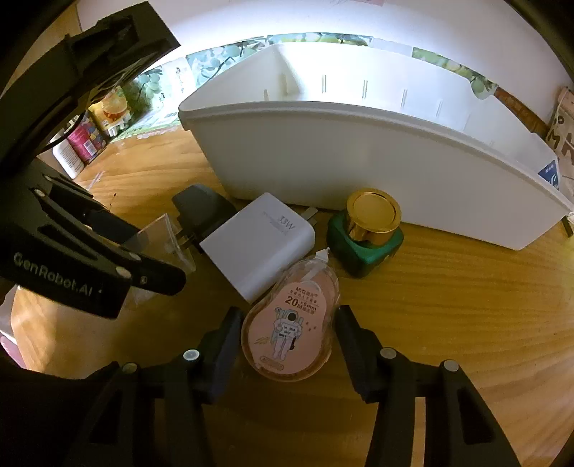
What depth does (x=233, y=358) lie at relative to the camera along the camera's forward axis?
0.299ft

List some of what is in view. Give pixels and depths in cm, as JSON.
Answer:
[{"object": "pink correction-tape dispenser", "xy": [287, 334], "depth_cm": 10.8}, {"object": "white bin", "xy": [359, 155], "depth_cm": 10.5}, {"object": "white charger", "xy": [258, 244], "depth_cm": 12.4}]

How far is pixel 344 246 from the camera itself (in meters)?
0.124

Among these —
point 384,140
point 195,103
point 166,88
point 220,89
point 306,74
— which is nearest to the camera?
point 384,140

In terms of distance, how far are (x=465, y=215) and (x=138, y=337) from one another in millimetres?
252

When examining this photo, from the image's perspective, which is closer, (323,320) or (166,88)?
(323,320)

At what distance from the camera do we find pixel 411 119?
0.077 meters

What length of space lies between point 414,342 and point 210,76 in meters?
0.462

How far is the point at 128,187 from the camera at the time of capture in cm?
21.0

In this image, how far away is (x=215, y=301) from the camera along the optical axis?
137 mm

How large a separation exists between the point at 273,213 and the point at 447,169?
10.7cm

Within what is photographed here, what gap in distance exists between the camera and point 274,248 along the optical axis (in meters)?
0.122

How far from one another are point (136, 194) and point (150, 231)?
4.37 inches

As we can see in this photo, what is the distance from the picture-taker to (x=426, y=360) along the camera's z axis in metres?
0.107

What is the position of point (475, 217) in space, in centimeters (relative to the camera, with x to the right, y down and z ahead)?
(13.2, -2.6, 11.6)

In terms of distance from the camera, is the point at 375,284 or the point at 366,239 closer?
the point at 366,239

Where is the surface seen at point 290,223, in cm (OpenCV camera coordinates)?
(0.0, -1.7, 12.8)

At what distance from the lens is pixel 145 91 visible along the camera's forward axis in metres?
0.300
